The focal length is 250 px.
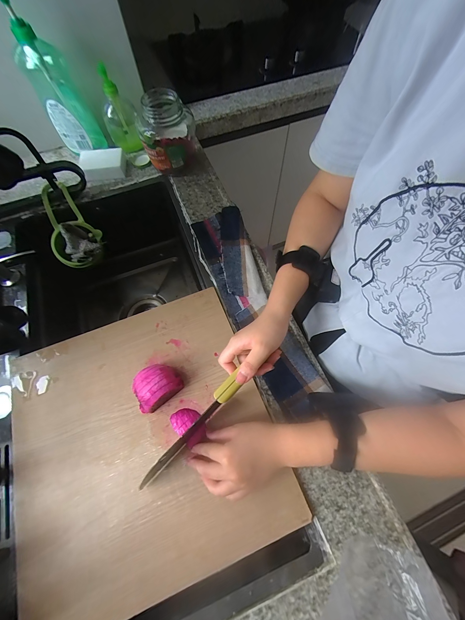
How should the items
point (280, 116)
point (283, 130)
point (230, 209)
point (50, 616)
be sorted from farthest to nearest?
point (283, 130) → point (280, 116) → point (230, 209) → point (50, 616)

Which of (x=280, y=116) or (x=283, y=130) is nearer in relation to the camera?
(x=280, y=116)

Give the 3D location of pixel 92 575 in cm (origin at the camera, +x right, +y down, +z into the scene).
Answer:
(-17.8, 33.8, 31.4)

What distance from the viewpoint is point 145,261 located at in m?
0.754

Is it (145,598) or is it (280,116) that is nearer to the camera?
(145,598)

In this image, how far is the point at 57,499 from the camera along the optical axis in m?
0.346

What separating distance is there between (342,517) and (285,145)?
110.0 cm

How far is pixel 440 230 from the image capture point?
18.4 cm

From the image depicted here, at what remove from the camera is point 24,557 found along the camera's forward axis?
324mm

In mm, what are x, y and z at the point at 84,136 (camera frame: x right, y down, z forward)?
(-360, -421, 598)

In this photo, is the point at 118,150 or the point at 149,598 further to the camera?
the point at 118,150

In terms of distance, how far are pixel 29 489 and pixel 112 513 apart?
0.127m

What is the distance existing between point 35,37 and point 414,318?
0.763 meters

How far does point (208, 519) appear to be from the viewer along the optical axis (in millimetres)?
333

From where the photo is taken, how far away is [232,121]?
0.749 metres

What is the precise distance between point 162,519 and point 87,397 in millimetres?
212

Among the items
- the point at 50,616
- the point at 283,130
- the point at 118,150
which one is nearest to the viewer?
the point at 50,616

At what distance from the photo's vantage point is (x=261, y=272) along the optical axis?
1.645 ft

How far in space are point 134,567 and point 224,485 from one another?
0.158 meters

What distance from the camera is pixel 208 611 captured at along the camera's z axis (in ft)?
1.000

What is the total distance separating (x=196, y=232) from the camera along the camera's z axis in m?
0.542

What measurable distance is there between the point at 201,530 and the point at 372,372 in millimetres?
318

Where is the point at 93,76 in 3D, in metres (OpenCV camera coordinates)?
(-0.305, -0.514, 0.542)
